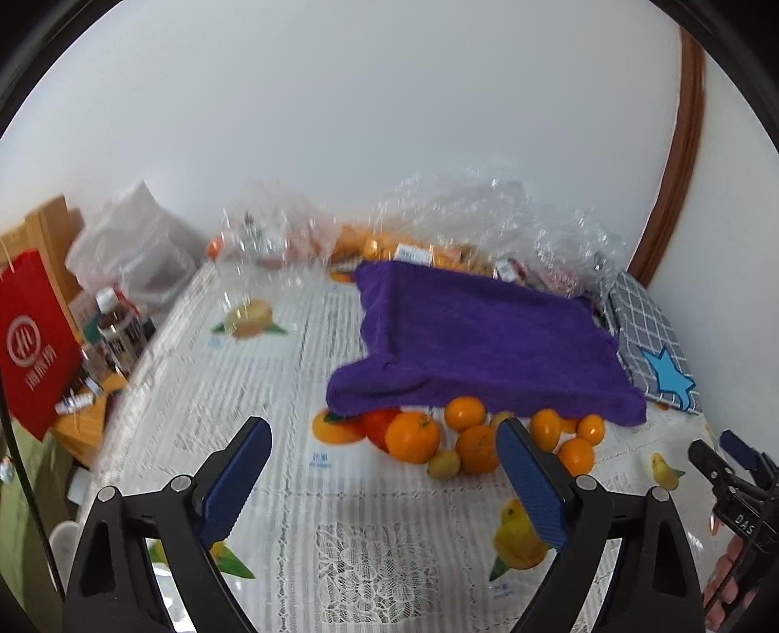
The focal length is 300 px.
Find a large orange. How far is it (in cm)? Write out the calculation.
Pixel: (412, 438)
Edge pixels: (389, 424), (436, 450)
Size in pixels = √((436 - 389)² + (450 - 424)²) = 54 px
Physical size ≈ 4.0 cm
Depth = focal length × physical size / size in pixels = 300 × 4.0 / 54 = 22.2 cm
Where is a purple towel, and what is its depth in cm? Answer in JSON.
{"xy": [442, 335], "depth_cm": 34.6}
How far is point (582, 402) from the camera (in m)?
0.27
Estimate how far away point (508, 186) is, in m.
0.47
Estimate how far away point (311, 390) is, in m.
0.26
